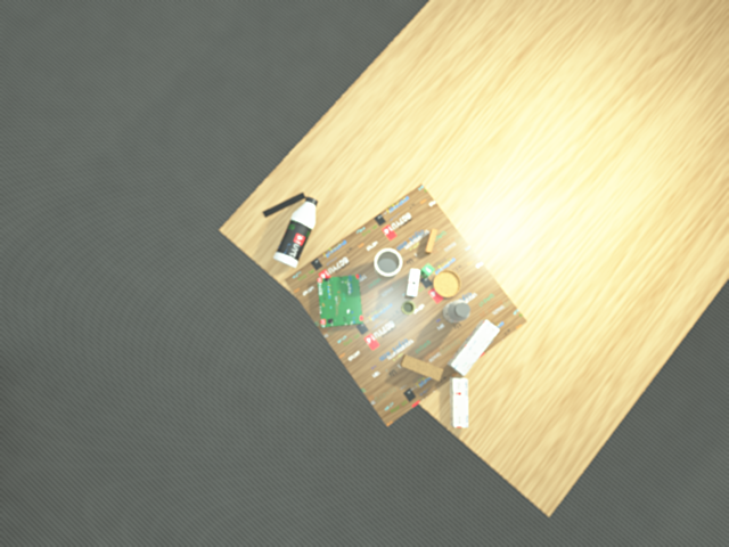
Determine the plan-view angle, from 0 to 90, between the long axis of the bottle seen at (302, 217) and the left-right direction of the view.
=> Around 68°.
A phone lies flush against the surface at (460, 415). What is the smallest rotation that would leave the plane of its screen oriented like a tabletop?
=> Around 0°.
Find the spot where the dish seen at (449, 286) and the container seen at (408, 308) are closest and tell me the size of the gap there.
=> Around 0.062 m.
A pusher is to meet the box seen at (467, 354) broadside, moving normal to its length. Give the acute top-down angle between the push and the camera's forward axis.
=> Around 51°.
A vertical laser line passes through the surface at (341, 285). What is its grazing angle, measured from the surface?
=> Around 90°.
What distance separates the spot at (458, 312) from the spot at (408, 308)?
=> Around 0.146 m.
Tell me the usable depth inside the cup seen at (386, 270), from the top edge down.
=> Around 0.086 m.
